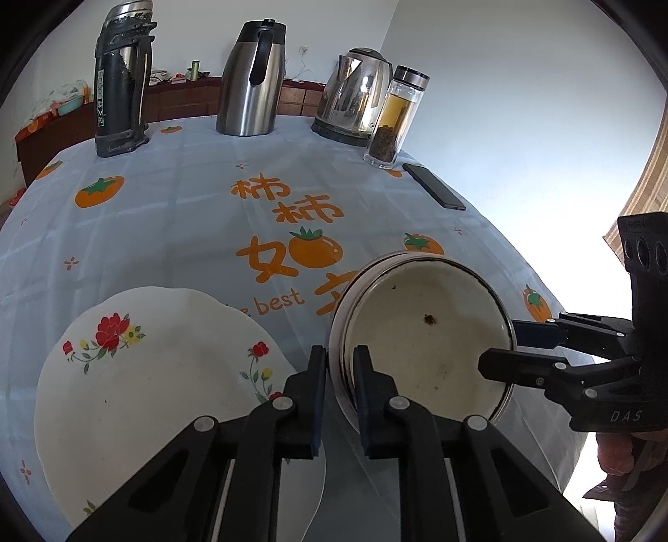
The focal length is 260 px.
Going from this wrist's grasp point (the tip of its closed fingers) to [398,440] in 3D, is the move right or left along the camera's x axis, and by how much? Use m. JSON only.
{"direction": "right", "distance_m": 0.019}

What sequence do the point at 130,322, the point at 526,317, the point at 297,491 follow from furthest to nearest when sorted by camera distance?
1. the point at 526,317
2. the point at 130,322
3. the point at 297,491

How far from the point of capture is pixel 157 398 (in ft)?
0.395

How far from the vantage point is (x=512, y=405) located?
0.191 metres

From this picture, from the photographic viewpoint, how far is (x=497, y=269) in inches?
13.40

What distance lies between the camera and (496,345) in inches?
5.49

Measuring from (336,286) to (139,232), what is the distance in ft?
0.708

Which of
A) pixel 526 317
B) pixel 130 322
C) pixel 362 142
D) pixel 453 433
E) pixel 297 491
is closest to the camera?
pixel 453 433

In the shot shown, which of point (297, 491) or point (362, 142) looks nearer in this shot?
point (297, 491)

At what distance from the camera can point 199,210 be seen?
0.819 feet

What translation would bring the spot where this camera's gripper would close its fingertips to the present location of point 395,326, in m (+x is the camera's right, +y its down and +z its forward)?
(0.035, -0.012, 0.019)

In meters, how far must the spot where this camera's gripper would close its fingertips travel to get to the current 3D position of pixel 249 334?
0.049

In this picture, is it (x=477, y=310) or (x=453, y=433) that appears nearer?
(x=453, y=433)

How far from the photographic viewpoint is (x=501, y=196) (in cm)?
127.8

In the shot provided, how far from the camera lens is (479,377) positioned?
138 mm

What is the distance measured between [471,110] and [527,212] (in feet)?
2.626

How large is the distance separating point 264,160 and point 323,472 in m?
0.407

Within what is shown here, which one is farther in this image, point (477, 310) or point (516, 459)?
point (477, 310)

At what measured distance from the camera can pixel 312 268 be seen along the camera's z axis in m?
0.237

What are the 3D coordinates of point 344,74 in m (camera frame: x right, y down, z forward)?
(0.015, -0.463, 0.416)

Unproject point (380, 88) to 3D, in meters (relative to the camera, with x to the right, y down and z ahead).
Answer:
(0.099, -0.454, 0.448)

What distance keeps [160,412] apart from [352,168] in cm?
44.2

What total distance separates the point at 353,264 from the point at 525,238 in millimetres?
1470

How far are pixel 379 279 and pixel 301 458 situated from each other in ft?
0.313

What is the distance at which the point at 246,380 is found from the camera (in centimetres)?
12.8

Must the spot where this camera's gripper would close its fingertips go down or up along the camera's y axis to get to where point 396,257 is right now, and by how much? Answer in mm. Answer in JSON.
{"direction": "up", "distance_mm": 52}

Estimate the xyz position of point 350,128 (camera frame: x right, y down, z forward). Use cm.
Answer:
(3.1, -36.3, 50.5)
